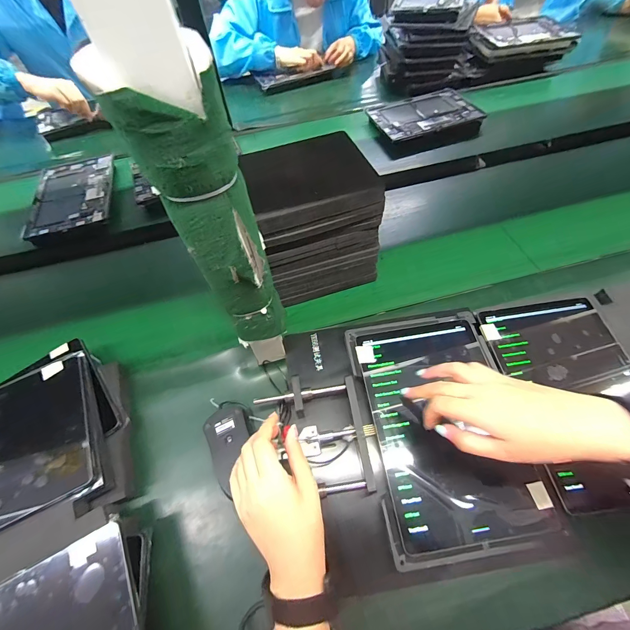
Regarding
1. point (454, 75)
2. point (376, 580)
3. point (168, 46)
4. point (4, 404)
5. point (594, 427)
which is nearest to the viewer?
point (168, 46)

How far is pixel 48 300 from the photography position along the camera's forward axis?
74.5 cm

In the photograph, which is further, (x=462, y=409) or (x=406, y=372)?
(x=406, y=372)

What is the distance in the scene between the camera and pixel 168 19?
146mm

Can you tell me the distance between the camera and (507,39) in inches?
34.00

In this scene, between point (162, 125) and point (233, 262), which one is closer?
point (162, 125)

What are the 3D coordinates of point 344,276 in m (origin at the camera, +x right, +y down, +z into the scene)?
(0.048, -0.064, 0.509)

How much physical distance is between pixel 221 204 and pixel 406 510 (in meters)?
0.36

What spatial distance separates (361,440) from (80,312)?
787 mm

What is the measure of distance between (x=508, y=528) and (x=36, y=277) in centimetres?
100.8

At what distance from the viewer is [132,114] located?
0.528ft

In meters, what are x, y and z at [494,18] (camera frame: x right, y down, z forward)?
(0.594, -0.981, 1.032)

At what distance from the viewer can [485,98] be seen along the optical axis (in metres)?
0.85

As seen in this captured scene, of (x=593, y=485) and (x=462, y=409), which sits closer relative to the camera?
(x=462, y=409)

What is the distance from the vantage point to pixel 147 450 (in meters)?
0.40

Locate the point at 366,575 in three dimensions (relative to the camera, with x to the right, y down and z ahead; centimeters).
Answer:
(5.4, 27.7, 32.8)

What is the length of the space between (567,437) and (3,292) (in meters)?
1.03

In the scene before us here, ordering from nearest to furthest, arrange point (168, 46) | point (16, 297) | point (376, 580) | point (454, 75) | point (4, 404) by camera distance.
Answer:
point (168, 46) < point (376, 580) < point (4, 404) < point (16, 297) < point (454, 75)

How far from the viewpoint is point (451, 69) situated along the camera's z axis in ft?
2.86

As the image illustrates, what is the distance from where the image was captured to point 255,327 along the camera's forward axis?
352mm

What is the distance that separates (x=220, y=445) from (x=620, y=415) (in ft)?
1.29

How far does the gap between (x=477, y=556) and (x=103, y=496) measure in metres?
0.41

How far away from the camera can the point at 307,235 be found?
1.377ft
